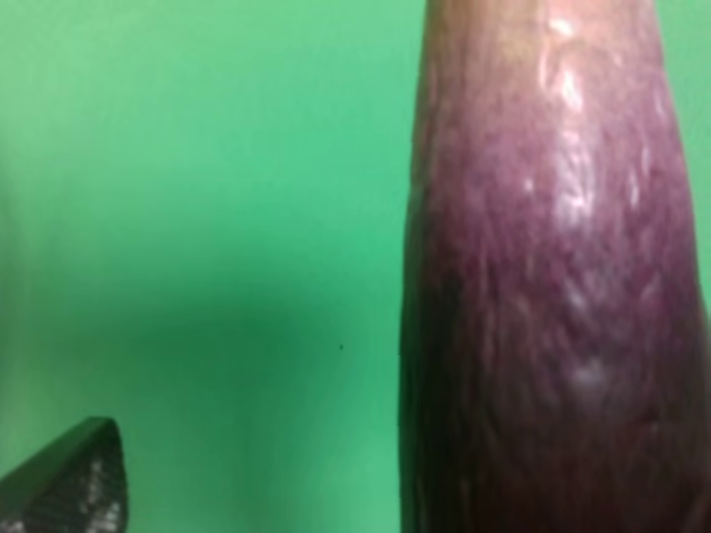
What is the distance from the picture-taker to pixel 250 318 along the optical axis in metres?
0.28

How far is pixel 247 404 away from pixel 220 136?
114 millimetres

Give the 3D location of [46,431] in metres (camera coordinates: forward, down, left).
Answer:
(0.273, 0.065, 0.124)

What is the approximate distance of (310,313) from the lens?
0.29 m

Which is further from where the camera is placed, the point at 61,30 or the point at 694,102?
the point at 694,102

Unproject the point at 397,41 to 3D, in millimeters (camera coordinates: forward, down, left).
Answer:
(295, -101, -19)

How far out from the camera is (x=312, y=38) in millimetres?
289

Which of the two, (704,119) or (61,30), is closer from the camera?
(61,30)

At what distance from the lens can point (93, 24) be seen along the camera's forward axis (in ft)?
0.90

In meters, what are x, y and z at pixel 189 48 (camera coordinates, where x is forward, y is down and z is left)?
(0.281, -0.093, 0.068)

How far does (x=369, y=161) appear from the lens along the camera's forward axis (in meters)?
0.29

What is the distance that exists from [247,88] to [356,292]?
9.9 cm

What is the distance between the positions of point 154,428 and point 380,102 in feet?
0.55

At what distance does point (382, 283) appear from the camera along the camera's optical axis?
293 millimetres

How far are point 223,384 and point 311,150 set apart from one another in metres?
0.11

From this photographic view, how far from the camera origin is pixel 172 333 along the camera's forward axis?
0.28 meters

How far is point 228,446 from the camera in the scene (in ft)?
0.93

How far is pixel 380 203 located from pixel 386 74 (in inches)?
2.22

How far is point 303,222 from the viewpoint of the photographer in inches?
11.35

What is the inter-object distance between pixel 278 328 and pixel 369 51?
0.415 feet
